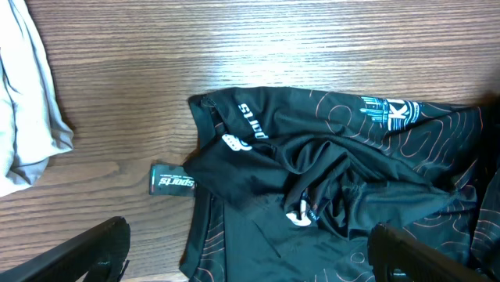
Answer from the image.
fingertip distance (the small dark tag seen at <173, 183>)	167 millimetres
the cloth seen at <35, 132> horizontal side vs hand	left
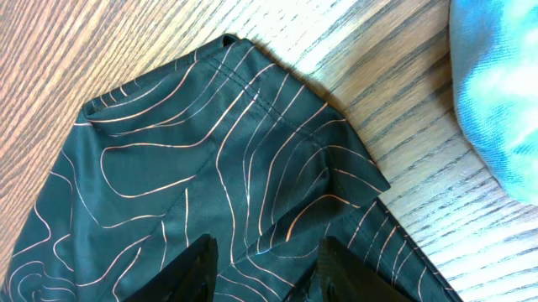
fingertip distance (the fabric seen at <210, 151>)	72 millimetres
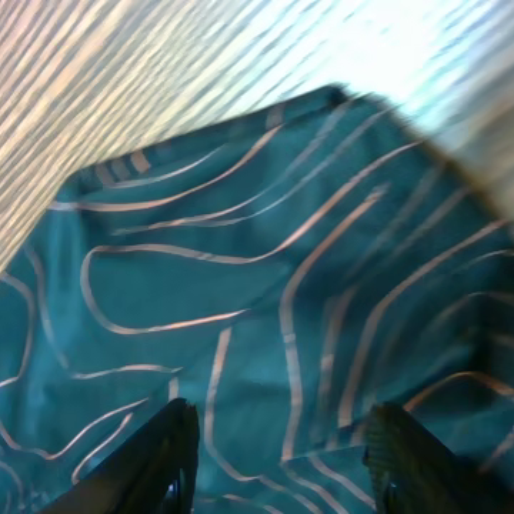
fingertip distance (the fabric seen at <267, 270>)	65 millimetres
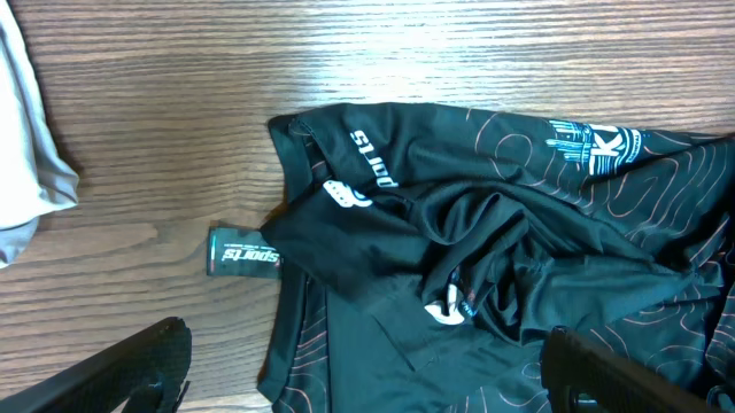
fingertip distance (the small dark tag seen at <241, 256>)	149 millimetres
